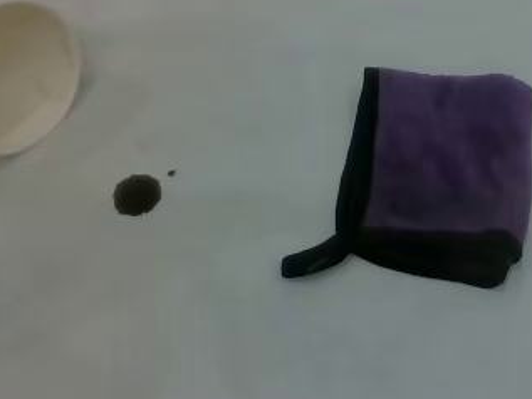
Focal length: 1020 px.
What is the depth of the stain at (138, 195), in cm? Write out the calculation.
Actual size ≈ 2.6 cm
Opposite edges: (113, 195), (160, 195)
Apparent size = 160 - 113 = 47 px
Depth = focal length * actual size / apparent size = 1020 * 2.6 / 47 = 56.4 cm
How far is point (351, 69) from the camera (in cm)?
61.4
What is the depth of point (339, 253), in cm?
54.3
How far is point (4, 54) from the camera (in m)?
0.579
